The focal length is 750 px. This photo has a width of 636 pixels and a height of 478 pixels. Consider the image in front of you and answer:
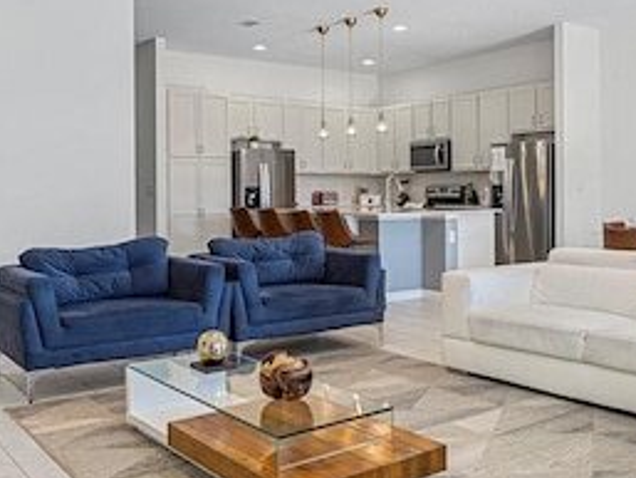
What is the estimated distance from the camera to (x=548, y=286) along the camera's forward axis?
15.3 feet

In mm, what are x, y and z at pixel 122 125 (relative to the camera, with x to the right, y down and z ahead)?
(-1548, -923, 6016)

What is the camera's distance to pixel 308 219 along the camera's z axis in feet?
26.9

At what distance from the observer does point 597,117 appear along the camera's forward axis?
8.24 m

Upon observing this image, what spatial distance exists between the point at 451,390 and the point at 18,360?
2381 millimetres

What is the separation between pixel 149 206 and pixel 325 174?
2.76 m

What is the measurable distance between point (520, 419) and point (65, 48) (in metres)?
4.21

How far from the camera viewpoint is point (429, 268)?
321 inches

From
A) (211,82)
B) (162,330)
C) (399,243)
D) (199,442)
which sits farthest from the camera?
(211,82)

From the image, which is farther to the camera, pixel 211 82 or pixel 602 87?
pixel 211 82

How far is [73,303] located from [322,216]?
3.25 m

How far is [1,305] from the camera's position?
440 centimetres

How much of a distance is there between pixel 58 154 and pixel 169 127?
11.9 feet

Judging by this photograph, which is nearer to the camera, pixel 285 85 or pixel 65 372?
pixel 65 372

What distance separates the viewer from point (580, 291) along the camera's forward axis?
4.43 m

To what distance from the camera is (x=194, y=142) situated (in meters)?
9.50

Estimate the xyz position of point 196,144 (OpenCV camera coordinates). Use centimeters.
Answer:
(-151, -121, 951)

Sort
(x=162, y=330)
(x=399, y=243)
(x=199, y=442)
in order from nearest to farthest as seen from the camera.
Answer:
(x=199, y=442)
(x=162, y=330)
(x=399, y=243)

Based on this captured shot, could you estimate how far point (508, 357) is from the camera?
4.30 meters

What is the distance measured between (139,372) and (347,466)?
4.84 feet

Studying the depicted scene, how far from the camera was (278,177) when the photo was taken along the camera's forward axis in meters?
10.0

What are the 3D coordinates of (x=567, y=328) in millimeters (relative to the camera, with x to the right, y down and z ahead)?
(1327, 461, 3962)
